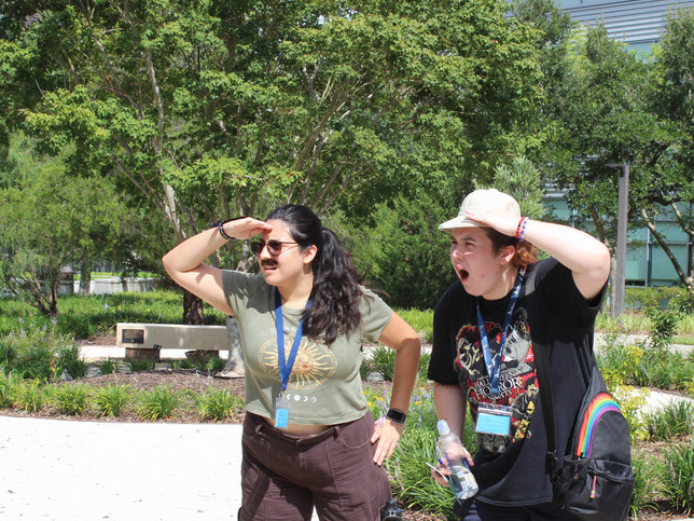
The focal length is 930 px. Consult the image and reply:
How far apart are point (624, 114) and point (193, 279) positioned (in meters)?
26.0

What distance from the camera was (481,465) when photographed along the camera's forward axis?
2.97 metres

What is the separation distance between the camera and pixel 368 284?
76.9ft

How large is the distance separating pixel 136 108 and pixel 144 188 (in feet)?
4.24

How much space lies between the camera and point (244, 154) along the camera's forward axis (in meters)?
12.7

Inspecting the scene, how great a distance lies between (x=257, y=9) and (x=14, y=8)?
302cm

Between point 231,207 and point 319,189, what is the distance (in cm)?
146

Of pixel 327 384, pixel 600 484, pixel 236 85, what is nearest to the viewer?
pixel 600 484

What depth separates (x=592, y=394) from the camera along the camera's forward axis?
2.88 meters

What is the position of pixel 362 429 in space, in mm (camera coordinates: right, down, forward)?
(58, 616, 3415)

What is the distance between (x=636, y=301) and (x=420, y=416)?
2471cm

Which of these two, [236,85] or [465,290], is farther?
[236,85]

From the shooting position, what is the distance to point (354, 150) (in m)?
12.7

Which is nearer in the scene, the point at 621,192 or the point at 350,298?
the point at 350,298

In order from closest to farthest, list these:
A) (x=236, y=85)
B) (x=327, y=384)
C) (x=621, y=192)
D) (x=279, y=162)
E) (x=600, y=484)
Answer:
(x=600, y=484)
(x=327, y=384)
(x=236, y=85)
(x=279, y=162)
(x=621, y=192)

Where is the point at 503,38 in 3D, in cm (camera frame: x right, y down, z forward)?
(219, -310, 1291)

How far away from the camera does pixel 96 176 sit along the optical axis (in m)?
19.1

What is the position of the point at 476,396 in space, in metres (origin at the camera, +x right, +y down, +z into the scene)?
(0.41, 0.43, 2.96)

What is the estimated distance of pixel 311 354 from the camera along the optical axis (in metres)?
3.35

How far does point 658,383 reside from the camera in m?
12.6

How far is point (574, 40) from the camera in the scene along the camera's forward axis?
30.8m

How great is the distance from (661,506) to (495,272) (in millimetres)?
3995

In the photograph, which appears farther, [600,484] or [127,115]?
[127,115]
